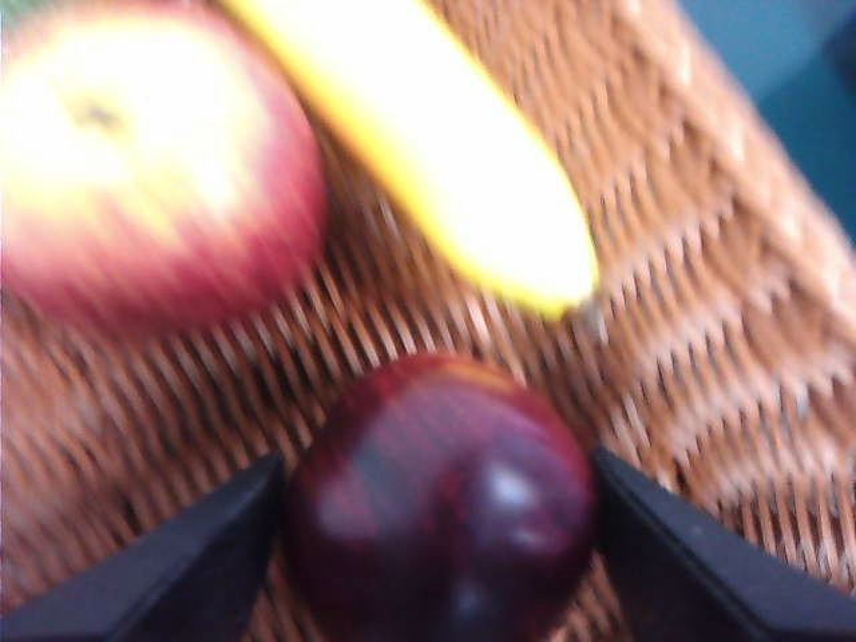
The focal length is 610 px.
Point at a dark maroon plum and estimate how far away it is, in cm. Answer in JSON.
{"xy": [442, 494], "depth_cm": 9.4}
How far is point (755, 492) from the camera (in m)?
0.142
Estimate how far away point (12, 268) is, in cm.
10.7
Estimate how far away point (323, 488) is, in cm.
10.0
